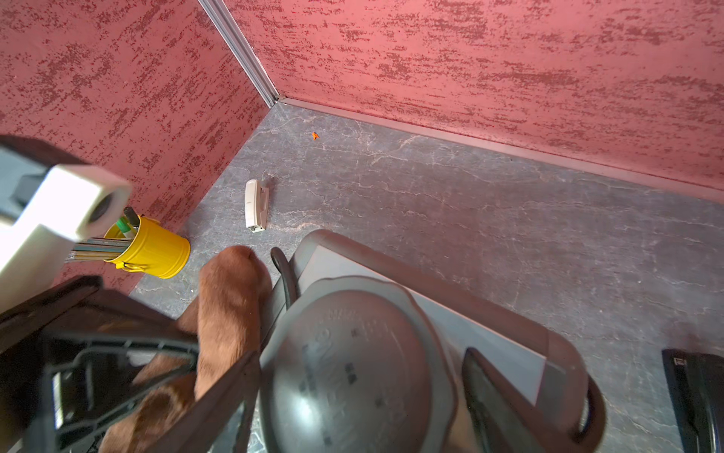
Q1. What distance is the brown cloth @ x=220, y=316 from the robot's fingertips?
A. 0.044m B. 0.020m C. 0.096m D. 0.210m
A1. C

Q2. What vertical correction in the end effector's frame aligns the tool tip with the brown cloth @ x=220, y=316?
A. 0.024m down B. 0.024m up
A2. A

